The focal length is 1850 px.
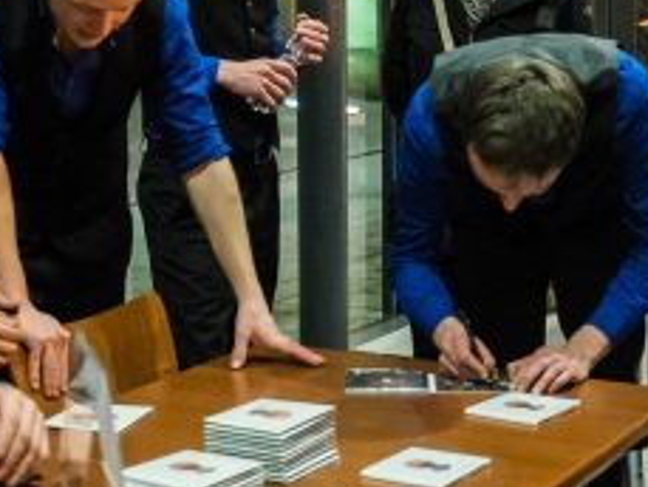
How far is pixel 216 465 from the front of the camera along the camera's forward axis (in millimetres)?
2647

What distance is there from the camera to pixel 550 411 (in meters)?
3.00

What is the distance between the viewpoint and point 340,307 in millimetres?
4870

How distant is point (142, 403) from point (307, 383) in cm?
31

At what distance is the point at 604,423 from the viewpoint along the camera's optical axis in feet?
9.71

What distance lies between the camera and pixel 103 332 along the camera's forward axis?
3.34 metres

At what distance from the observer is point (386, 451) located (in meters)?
2.82

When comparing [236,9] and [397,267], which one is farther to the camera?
[236,9]

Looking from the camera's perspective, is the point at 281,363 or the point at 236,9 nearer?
the point at 281,363

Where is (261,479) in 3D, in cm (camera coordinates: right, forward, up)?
(-9, 265, -33)

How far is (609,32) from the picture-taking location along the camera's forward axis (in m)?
8.52

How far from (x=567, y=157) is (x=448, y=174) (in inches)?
18.8

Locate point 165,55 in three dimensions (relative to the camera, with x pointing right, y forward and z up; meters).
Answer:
(-0.31, 3.58, 0.36)

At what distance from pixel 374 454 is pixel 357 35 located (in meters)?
4.02

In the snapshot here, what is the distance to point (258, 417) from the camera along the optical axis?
2815mm

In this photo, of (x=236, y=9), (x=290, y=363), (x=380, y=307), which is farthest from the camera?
(x=380, y=307)

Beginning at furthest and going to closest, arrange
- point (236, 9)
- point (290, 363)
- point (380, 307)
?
point (380, 307) → point (236, 9) → point (290, 363)

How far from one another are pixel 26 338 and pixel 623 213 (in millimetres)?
1136

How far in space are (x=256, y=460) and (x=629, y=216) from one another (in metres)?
1.05

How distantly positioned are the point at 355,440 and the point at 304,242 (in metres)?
1.98

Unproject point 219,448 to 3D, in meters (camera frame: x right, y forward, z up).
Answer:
(-0.15, 2.77, -0.30)

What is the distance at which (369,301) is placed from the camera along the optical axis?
6891 mm
